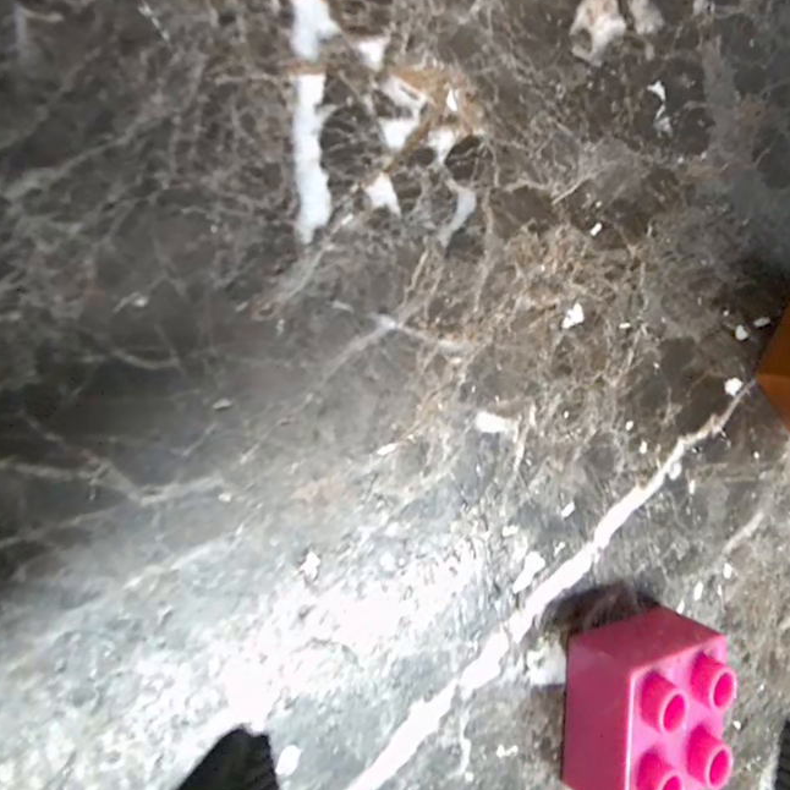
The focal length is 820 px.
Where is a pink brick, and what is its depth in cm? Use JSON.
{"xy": [653, 680], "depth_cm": 17.1}
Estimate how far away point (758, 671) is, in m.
0.229
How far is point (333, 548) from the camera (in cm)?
14.5
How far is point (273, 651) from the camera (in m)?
0.139
